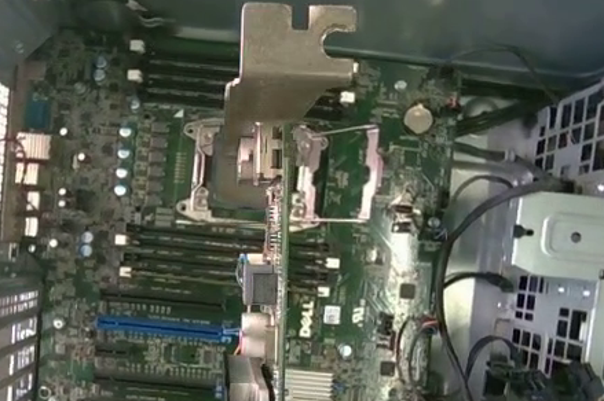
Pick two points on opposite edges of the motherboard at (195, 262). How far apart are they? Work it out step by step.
Actual size ≈ 29.3 cm
Endpoints: (25, 245), (430, 287)
Size in pixels = √((430 - 25)² + (287 - 245)²) = 407 px
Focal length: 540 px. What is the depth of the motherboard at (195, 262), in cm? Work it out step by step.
Depth = focal length · actual size / size in pixels = 540 · 29.3 / 407 = 38.9 cm
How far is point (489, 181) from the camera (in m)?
0.396
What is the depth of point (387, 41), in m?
0.356
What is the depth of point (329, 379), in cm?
39.1
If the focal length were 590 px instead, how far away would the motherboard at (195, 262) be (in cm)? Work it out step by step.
Depth = focal length · actual size / size in pixels = 590 · 29.3 / 407 = 42.5 cm
